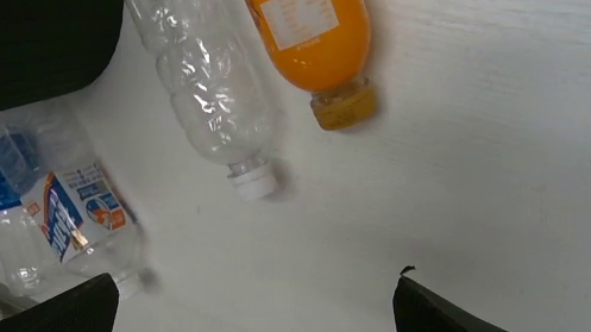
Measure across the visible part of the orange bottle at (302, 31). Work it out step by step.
Physical size: about 5.8 cm
Edge pixels: (266, 46), (364, 7)
Apparent size = sqrt((364 - 266)^2 + (46 - 7)^2) = 105 px
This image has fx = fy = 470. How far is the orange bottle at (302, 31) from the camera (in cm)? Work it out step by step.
Distance from the camera = focal length * physical size / apparent size = 470 * 5.8 / 105 = 26.0 cm
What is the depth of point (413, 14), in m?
0.284
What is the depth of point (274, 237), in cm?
39.0
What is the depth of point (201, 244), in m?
0.428
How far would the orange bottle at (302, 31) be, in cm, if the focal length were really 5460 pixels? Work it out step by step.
Distance from the camera = focal length * physical size / apparent size = 5460 * 5.8 / 105 = 301.6 cm
